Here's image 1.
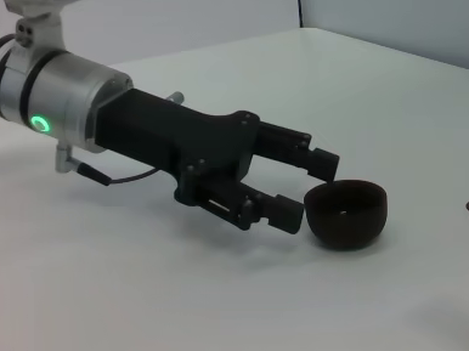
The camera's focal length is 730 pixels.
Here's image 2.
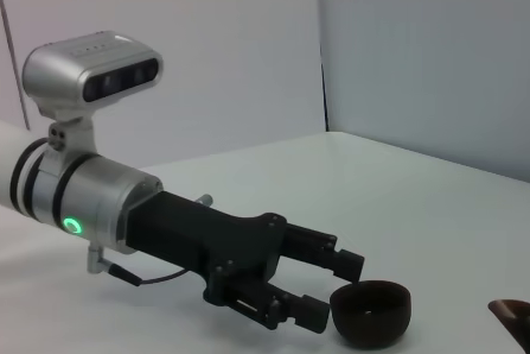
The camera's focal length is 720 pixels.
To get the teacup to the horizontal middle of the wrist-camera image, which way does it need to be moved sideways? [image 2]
left
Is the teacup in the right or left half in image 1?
right
